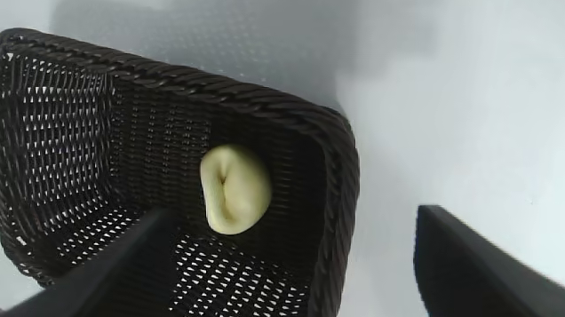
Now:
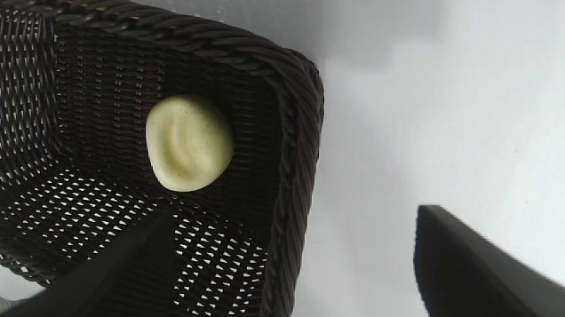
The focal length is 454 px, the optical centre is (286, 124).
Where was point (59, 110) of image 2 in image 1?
[111, 155]
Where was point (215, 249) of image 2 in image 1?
[253, 288]
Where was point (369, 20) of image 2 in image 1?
[397, 83]
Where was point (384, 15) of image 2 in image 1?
[410, 79]
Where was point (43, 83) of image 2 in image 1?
[100, 131]
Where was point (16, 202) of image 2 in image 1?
[70, 240]
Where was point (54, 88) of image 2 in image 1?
[109, 135]
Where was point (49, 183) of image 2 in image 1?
[99, 222]
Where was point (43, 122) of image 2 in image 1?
[97, 165]
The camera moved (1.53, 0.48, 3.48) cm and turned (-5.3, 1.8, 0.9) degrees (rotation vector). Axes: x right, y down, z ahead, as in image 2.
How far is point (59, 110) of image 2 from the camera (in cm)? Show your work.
Same point in image 1: (111, 155)
Lens distortion: small
Without the rotation = (111, 155) rotated by (5.3, -1.8, -0.9) degrees = (95, 116)
Shift in x = 95 - 59 = 36 px
Pixels from centre = 95 - 286 = -191 px
Depth = (focal length * move right - pixels from centre * move ahead) / shift = (454 * 1.53 - (-191) * 3.48) / 36 = (694.62 - (-664.68)) / 36 = 1359.3 / 36 = 37.8 cm
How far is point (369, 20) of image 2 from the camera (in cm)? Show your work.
Same point in image 1: (397, 83)
Lens distortion: small
Without the rotation = (397, 83) rotated by (5.3, -1.8, -0.9) degrees = (382, 39)
Shift in y = 39 - 20 = 19 px
Pixels from centre = 39 - 124 = -85 px
Depth = (focal length * move down - pixels from centre * move ahead) / shift = (454 * 0.48 - (-85) * 3.48) / 19 = (217.92 - (-295.8)) / 19 = 513.72 / 19 = 27.0 cm
